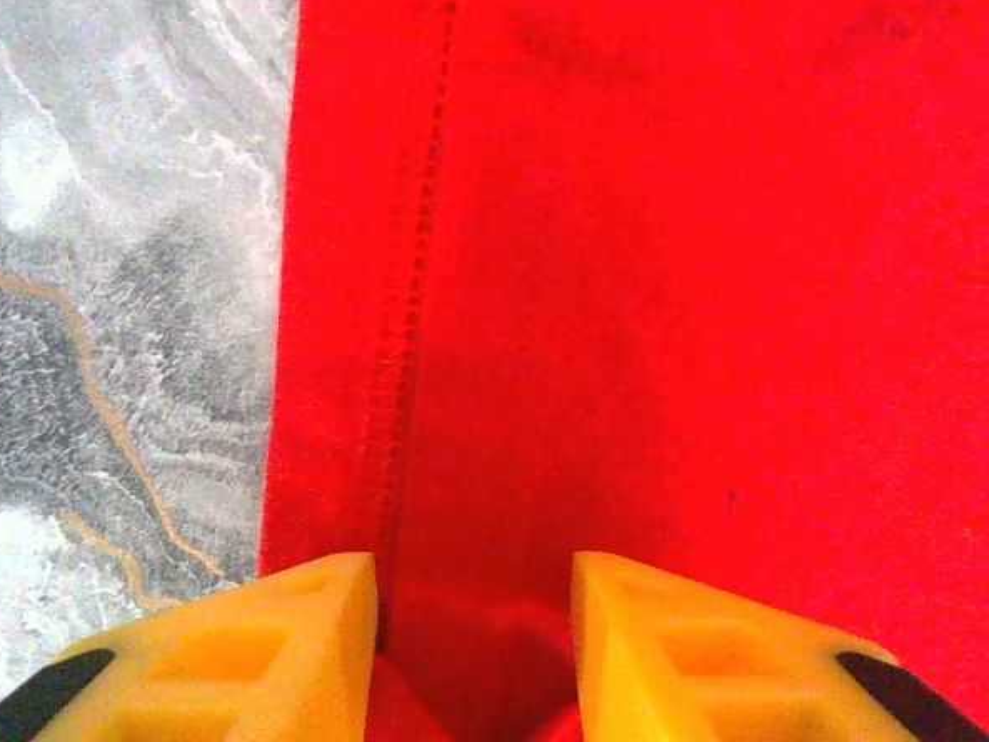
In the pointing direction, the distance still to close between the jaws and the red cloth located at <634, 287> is 0.5 inches.
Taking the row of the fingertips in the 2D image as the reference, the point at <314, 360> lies above it.
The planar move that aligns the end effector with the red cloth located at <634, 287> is 0.8 inches to the right and 1.6 inches up.
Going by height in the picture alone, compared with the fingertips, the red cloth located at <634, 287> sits higher.
